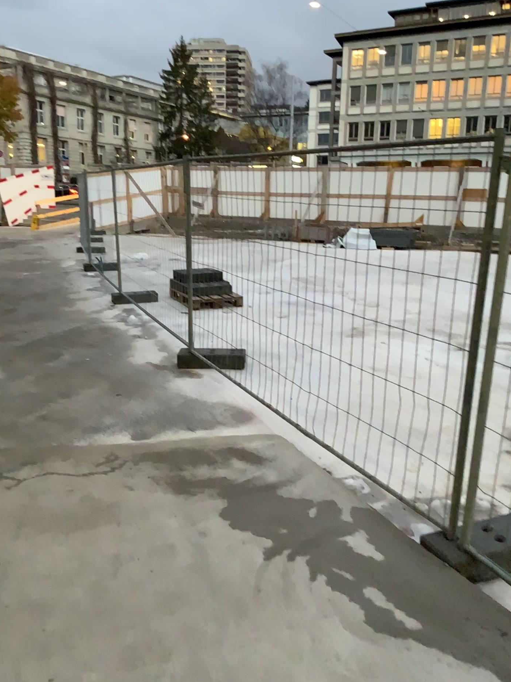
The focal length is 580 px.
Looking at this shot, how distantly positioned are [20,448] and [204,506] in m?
1.49

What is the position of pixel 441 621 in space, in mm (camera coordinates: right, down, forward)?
(711, 1072, 2254)

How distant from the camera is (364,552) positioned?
2.72 meters

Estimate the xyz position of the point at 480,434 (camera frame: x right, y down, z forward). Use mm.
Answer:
(985, 410, 2573)

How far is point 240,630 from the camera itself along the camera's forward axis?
221 cm

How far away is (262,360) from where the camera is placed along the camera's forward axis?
444 centimetres

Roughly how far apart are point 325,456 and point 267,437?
0.49 meters

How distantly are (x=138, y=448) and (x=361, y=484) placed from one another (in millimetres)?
1472

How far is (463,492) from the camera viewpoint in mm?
2666

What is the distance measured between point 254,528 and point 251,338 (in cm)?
189

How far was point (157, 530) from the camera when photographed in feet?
9.52

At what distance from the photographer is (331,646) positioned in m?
2.12

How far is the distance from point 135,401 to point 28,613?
2.55 meters

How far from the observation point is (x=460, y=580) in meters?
2.51

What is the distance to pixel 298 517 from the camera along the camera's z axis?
306cm

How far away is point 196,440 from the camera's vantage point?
13.3 feet

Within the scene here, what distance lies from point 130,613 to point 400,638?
102 cm

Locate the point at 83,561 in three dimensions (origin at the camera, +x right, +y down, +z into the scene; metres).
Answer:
(-0.77, 0.98, 2.63)
